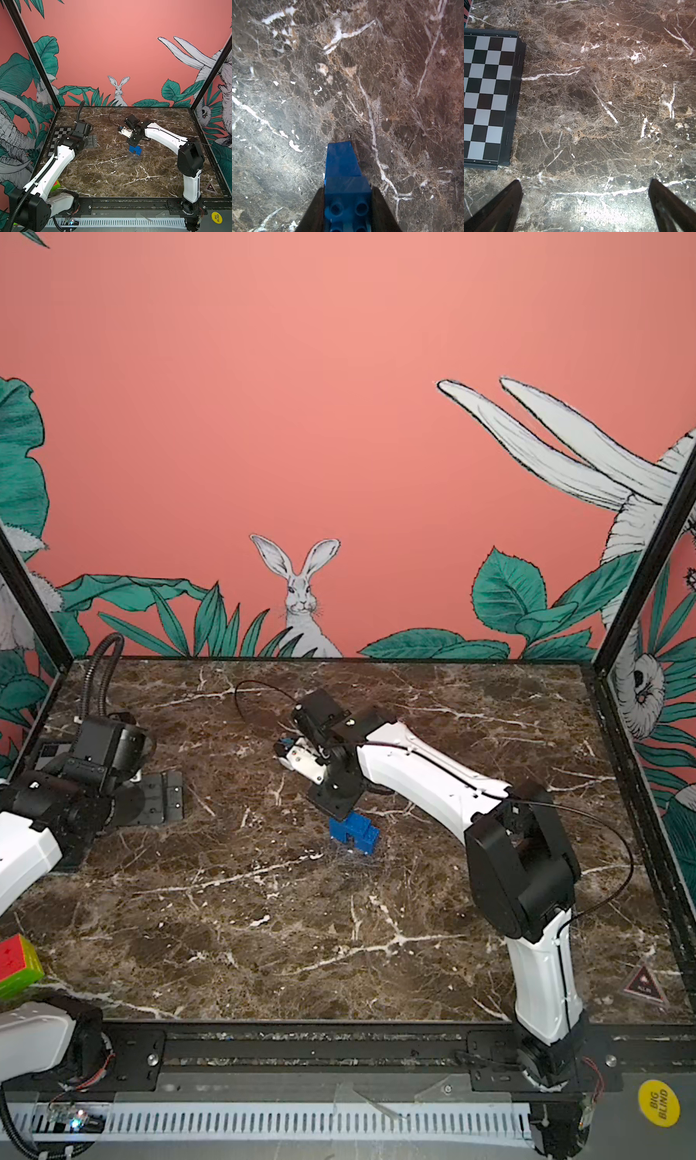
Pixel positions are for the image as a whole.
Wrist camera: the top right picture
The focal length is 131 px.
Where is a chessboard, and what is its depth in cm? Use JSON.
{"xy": [479, 96], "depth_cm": 24.2}
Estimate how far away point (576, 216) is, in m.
0.241
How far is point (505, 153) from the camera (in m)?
0.245
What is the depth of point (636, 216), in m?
0.239
